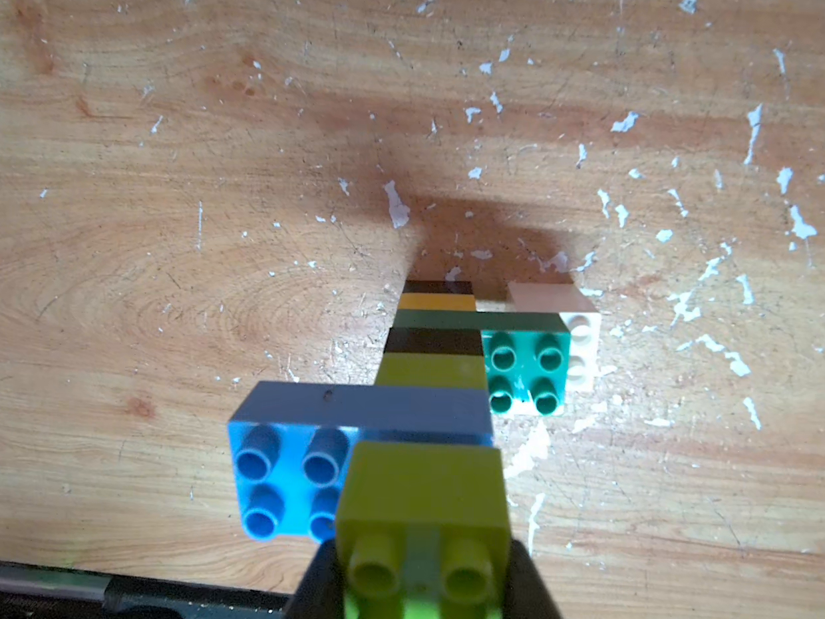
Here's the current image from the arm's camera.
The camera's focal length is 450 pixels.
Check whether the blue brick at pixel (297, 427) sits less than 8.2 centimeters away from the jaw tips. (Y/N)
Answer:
Y
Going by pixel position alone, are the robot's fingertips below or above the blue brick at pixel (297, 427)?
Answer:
below
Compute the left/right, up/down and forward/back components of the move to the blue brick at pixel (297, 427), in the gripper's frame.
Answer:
left: 2.5 centimeters / up: 2.4 centimeters / forward: 1.1 centimeters
